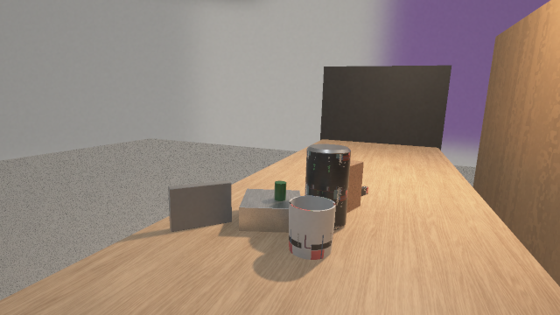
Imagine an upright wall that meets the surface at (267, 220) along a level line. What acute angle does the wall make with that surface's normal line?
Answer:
About 90 deg
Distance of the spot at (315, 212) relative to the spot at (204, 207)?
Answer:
About 18.0 cm
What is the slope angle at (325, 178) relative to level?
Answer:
About 90 deg
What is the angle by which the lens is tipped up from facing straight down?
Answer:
About 79 deg
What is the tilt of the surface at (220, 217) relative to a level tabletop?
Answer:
About 90 deg
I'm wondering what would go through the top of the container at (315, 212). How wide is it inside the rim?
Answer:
About 5.4 cm
